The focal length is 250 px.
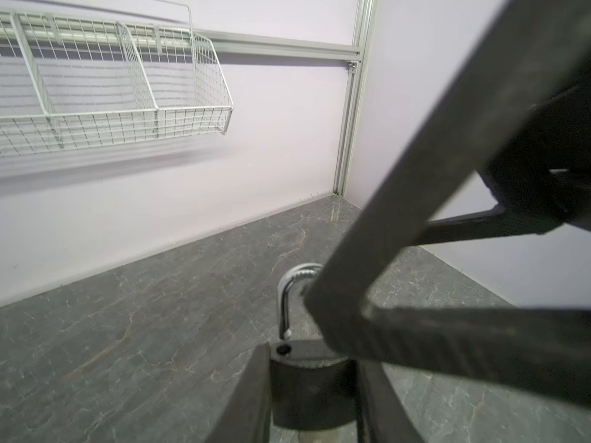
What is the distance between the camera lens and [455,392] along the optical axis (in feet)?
1.170

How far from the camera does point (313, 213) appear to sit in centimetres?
73.8

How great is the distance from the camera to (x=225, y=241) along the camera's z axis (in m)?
0.613

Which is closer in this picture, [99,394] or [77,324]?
[99,394]

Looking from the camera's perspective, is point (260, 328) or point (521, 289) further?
point (521, 289)

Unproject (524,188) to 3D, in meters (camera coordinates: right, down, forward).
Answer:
(0.094, -0.013, 0.097)

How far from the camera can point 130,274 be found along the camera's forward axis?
517 mm

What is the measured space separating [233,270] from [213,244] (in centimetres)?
9.9

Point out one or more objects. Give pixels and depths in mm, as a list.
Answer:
- black padlock (310,395): 86 mm

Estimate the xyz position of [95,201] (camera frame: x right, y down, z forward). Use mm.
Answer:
(-380, -37, 495)

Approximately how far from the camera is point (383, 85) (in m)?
0.661

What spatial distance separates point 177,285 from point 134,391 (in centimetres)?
17.7

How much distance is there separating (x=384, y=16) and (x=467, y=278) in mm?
631

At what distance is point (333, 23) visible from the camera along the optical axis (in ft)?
1.996

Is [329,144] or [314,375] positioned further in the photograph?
[329,144]

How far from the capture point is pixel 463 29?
49.1cm

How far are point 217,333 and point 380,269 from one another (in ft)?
1.432

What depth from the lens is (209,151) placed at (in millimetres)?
582
